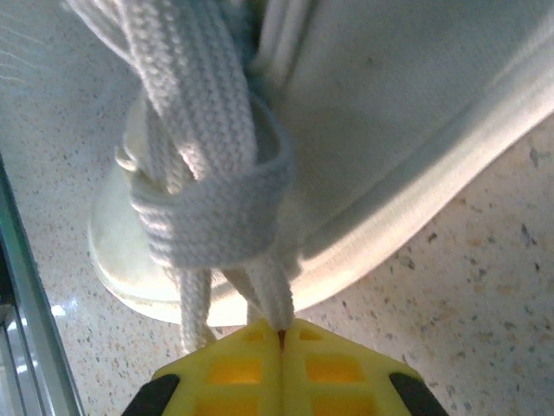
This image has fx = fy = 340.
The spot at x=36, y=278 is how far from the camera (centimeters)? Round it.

28 centimeters.

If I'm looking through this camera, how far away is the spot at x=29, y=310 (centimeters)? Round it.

28 centimeters.

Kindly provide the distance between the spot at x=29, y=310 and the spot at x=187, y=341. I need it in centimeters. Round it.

27 centimeters.

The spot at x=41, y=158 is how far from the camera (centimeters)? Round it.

29 centimeters.

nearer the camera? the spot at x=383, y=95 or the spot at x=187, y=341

The spot at x=383, y=95.

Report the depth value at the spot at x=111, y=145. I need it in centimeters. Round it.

23 centimeters.

